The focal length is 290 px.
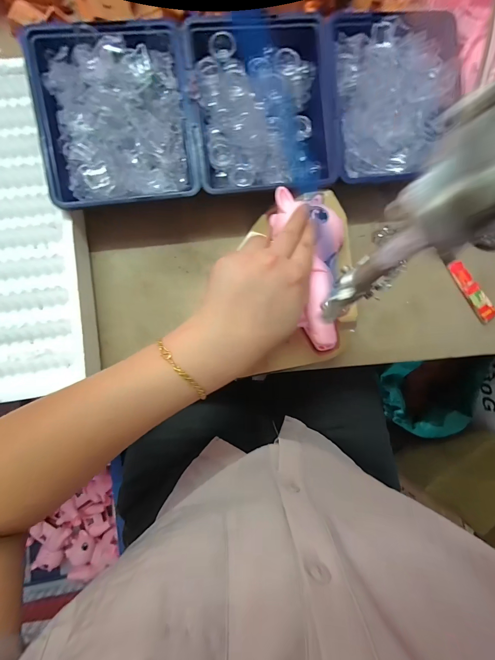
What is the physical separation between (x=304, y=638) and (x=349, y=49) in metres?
0.482

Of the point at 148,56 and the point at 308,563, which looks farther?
the point at 148,56

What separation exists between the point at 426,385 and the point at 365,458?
47.0 centimetres

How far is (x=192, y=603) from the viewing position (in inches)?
6.00

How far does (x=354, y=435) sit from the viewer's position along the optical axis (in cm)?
41.6

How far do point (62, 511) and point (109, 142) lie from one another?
42.78 inches

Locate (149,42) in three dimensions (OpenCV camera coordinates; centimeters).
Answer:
(-9.5, -27.6, 28.3)

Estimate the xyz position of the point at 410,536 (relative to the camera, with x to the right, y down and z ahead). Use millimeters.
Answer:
(108, 137, 196)

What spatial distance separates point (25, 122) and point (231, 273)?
0.996ft

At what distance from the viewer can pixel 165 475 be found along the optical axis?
36.9 cm

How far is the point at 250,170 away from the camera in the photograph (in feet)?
1.027

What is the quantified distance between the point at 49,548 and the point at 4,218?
3.338 feet

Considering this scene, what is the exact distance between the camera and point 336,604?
149mm

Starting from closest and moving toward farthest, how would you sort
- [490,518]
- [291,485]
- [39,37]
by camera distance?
1. [291,485]
2. [39,37]
3. [490,518]

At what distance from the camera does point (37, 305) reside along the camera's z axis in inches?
12.15

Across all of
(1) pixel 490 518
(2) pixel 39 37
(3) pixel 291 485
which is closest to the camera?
(3) pixel 291 485

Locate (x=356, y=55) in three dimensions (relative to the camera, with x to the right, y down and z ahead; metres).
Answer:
(0.115, -0.290, 0.311)

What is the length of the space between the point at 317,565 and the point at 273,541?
0.030 metres

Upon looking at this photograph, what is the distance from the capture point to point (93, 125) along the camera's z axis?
0.290 m

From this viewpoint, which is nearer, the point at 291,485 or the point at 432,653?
the point at 432,653

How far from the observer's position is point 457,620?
15.5 centimetres

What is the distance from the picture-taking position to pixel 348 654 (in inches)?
5.26

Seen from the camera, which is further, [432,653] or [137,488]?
[137,488]
